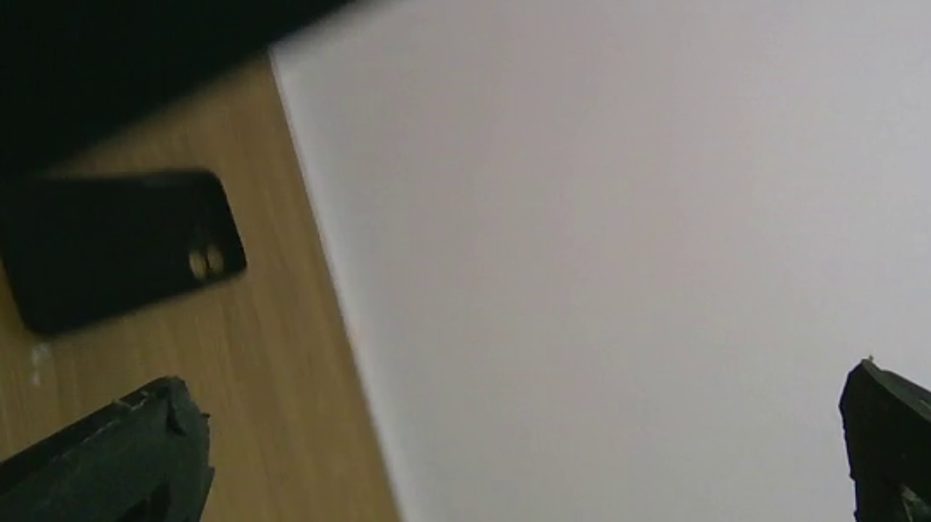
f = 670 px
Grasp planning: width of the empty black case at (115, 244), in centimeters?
About 7.6 centimeters across.

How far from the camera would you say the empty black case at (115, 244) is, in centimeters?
Depth: 36.5 centimeters.

